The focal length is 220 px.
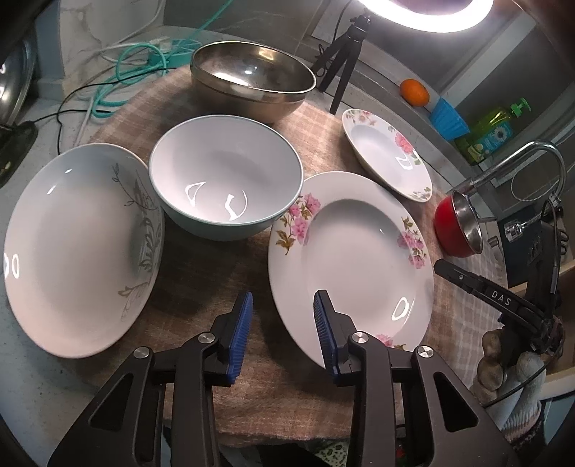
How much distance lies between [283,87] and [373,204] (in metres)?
0.183

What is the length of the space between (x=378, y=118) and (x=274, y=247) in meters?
0.313

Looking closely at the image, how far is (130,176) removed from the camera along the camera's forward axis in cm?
15.2

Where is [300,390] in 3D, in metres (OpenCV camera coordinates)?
(0.014, 0.128, 0.154)

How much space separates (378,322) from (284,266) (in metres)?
0.120

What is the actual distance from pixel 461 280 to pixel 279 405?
0.687 ft

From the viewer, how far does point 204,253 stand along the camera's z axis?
0.171 m

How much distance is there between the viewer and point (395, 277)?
0.221m

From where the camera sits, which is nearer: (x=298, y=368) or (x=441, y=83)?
(x=298, y=368)

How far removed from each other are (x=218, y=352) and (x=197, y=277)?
101mm

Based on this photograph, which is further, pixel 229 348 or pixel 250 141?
pixel 250 141

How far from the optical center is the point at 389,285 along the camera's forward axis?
21.7 centimetres

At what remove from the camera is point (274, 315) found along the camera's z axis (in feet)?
0.564

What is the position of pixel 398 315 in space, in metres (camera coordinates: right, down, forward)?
(0.123, 0.082, 0.204)

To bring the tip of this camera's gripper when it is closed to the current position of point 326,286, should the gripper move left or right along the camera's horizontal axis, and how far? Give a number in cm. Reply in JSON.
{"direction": "right", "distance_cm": 3.8}

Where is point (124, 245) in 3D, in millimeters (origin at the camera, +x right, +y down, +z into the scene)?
(-130, 6, 146)

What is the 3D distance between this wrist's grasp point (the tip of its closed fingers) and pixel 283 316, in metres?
0.024

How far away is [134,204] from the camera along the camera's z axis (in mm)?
154

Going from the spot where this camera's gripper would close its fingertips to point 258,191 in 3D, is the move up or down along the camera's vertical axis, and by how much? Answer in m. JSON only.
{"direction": "up", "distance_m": 0.074}

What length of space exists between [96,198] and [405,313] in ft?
1.092

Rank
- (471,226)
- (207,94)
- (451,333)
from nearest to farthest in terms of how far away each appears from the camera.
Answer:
(207,94) → (451,333) → (471,226)

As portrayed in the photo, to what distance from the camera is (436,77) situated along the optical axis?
1.190 ft

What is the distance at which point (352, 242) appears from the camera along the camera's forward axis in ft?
0.714

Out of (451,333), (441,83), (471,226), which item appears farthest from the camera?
(441,83)

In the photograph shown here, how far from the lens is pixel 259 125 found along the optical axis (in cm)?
16.7

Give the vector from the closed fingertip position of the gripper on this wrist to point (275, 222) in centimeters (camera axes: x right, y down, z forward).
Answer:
(-0.6, -4.7, 3.9)

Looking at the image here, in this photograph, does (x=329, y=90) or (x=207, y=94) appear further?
(x=329, y=90)
